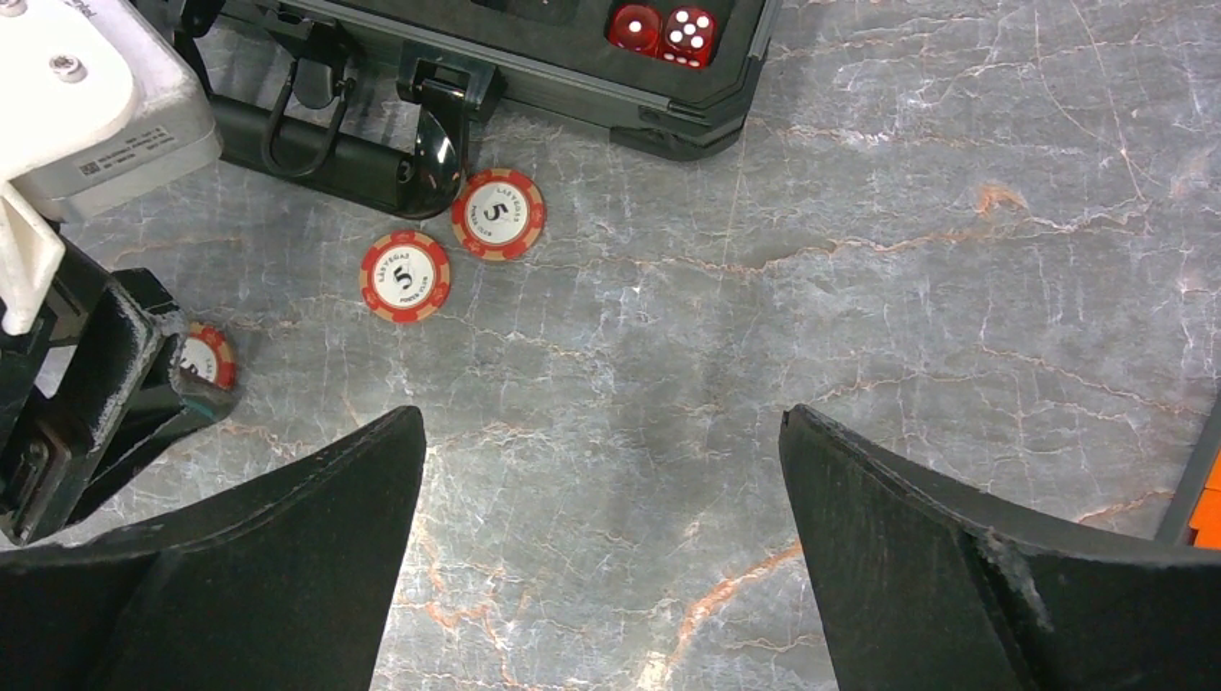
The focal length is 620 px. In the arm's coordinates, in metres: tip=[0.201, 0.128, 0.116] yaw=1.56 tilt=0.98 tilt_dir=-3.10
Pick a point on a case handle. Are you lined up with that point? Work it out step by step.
Case handle: pixel (310, 144)
Spot straight below the gripper: (623, 412)
Gap right in the picture ≈ -0.124 m
Gap up in the picture ≈ 0.107 m
Picture right, in the arm's axes = (cos(yaw), sin(yaw)) = (cos(1.56), sin(1.56)) = (0.011, 1.000)
Picture up, in the arm's axes = (-sin(yaw), cos(yaw)) = (-1.000, 0.011)
Move = gap right × picture right + gap up × picture up = -0.124 × (0.011, 1.000) + 0.107 × (-1.000, 0.011) = (-0.108, -0.123) m
New position = tip + move = (0.201, 0.128) + (-0.108, -0.123) = (0.093, 0.005) m
Length of the move = √((-0.108)² + (-0.123)²) = 0.164 m
Lined up (within 0.02 m)? 0.164 ≥ 0.02, so no
